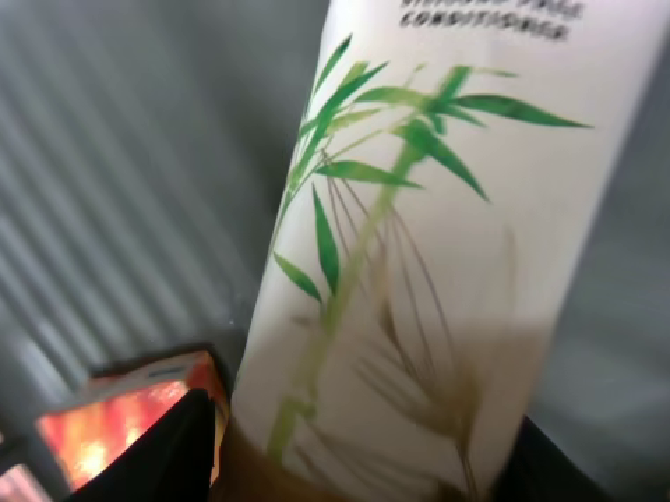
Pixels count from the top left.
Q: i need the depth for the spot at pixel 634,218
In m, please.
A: About 0.125 metres.
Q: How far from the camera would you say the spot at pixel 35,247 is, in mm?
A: About 155 millimetres.
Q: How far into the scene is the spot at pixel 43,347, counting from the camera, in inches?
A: Depth: 6.5 inches.
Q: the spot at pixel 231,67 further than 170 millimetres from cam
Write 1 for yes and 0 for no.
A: 0
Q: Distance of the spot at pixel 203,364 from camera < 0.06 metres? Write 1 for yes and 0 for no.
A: 0
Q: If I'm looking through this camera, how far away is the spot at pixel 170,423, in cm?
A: 7.6 centimetres, roughly.
